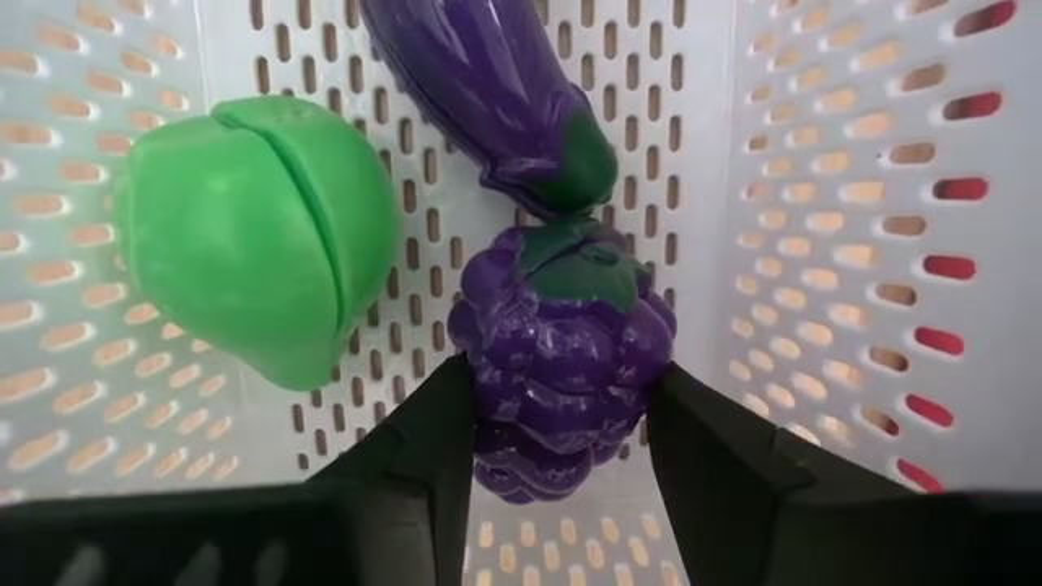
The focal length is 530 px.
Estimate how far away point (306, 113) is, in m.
0.092
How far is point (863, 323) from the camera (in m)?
0.091
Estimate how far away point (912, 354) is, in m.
0.082
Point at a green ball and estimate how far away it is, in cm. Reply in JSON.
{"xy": [259, 236], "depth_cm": 7.7}
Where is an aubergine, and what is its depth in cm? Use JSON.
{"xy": [489, 98], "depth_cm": 9.0}
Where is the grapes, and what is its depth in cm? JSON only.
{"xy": [562, 367], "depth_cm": 8.1}
